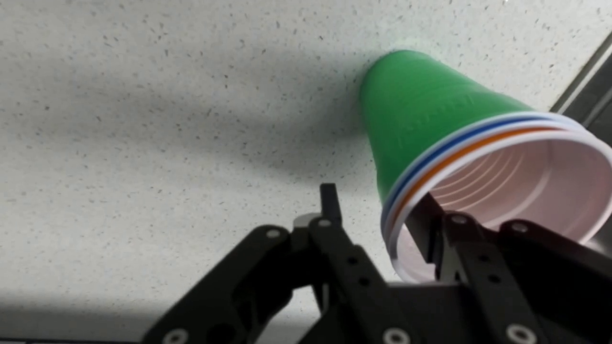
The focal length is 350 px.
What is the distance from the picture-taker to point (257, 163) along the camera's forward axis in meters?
0.274

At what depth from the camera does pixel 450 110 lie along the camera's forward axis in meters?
0.147

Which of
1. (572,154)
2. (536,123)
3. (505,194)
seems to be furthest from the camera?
(505,194)

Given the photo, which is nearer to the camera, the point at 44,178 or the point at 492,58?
the point at 492,58

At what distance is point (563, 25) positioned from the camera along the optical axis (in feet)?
0.739

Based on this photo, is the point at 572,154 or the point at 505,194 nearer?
the point at 572,154

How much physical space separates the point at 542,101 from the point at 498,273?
22.3 centimetres

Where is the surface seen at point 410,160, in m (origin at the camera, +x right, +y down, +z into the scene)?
(0.042, -0.005, 0.142)

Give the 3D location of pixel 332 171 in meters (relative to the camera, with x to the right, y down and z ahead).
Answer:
(0.019, -0.001, 0.285)

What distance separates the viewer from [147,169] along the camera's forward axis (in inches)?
10.63

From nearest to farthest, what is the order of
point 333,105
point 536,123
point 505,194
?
point 536,123
point 505,194
point 333,105

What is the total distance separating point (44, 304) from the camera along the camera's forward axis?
0.367 m

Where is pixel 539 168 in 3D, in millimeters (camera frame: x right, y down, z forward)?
(116, -2, 177)

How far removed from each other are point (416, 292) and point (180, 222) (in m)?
0.258

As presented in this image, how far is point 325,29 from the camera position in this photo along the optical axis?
214mm

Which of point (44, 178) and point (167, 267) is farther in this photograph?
point (167, 267)

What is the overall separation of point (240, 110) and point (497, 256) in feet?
0.619

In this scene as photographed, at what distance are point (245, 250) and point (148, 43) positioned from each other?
0.161m

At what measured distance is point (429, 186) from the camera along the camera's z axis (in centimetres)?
13.4

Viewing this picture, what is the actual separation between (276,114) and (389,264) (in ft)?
0.702

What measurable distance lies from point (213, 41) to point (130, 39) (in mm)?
48

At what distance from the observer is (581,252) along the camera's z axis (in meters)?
0.106

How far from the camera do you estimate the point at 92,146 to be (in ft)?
0.829
